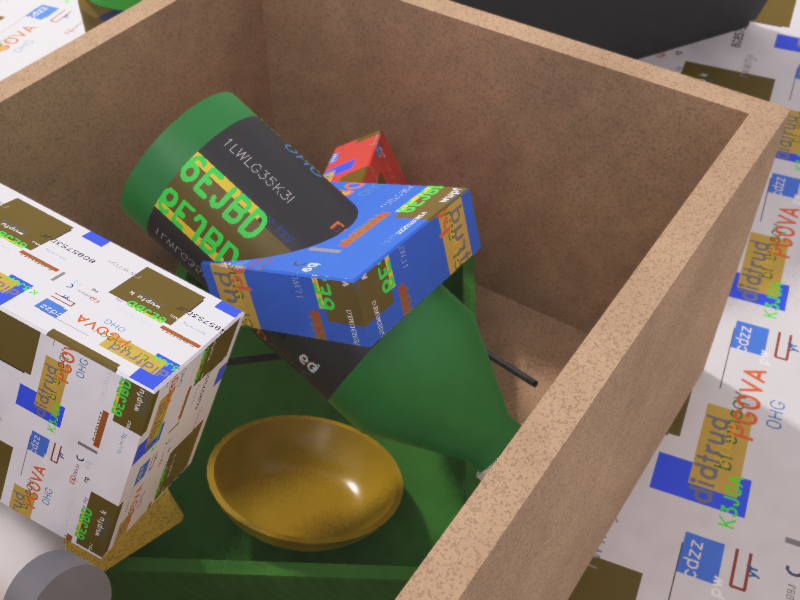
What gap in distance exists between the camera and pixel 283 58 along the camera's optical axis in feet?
1.83

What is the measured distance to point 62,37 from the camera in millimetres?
791

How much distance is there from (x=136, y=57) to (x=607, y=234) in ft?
0.83

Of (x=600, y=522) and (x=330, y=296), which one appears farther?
(x=600, y=522)

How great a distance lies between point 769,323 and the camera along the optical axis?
0.56 meters

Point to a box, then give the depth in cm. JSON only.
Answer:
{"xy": [356, 266], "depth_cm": 34.6}

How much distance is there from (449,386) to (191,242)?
11.5 cm

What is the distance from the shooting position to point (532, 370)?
53.1 cm

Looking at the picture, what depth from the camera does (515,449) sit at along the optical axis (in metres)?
0.29

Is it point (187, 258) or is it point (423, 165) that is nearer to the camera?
point (187, 258)

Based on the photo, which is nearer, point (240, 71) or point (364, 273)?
point (364, 273)

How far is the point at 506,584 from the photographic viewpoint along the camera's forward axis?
11.87 inches

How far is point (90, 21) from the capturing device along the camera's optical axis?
1.870ft

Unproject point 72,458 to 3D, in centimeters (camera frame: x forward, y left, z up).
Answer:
(29.0, 9.8, -4.8)

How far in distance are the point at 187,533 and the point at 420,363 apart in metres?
0.16

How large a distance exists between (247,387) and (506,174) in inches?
7.04

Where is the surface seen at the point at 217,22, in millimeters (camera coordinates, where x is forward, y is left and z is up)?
(517, 97, 148)

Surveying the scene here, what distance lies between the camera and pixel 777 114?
0.41 metres

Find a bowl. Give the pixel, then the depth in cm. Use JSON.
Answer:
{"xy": [304, 482], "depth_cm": 46.9}
